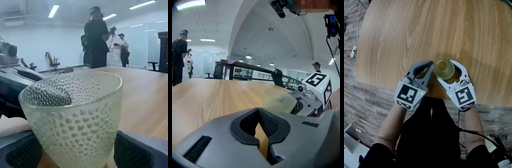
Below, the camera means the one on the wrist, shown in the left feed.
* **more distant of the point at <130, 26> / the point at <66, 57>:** point at <66, 57>
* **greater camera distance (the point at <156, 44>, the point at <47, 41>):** point at <47, 41>
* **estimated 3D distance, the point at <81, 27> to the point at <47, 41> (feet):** 7.3
